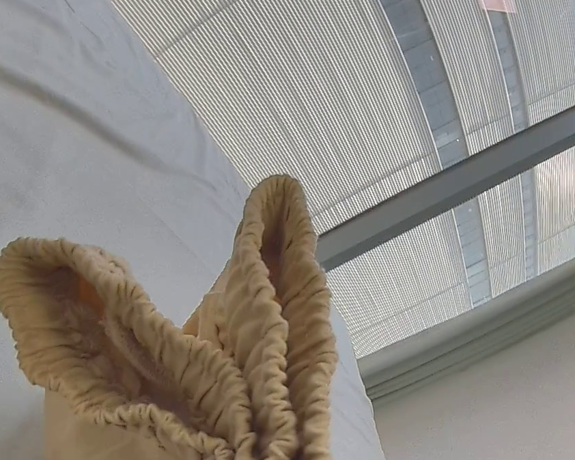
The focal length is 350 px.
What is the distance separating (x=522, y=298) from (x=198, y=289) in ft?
5.910

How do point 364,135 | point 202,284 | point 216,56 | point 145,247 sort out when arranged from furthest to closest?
point 364,135
point 216,56
point 202,284
point 145,247

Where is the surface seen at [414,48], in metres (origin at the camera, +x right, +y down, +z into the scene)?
(0.444, -0.651, 1.189)

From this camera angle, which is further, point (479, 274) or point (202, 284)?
point (479, 274)

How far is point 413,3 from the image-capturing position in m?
1.110

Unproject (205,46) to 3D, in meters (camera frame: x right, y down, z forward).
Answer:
(-0.244, -0.580, 1.057)

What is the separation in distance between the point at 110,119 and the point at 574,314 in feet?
7.997

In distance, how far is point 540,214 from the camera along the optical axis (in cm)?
154.9

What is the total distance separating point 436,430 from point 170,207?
1.899m

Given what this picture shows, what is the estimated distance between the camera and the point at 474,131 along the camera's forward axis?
1394 mm

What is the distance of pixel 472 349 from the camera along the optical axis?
1766 millimetres

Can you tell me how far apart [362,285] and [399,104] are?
2.627 ft

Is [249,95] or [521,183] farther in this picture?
[521,183]

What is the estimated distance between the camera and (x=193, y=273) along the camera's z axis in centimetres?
47.9

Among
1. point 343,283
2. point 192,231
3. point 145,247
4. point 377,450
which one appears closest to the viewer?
point 145,247

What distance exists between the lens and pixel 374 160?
1384 mm

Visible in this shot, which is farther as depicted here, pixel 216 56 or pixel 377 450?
pixel 216 56

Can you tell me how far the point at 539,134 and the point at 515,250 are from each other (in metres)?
0.584

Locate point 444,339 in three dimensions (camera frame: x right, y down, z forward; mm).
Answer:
(830, 541, 1708)

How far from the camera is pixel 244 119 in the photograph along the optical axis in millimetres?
1203

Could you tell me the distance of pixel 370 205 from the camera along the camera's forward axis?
4.875 feet

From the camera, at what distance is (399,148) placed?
1378mm

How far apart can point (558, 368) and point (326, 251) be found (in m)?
1.515
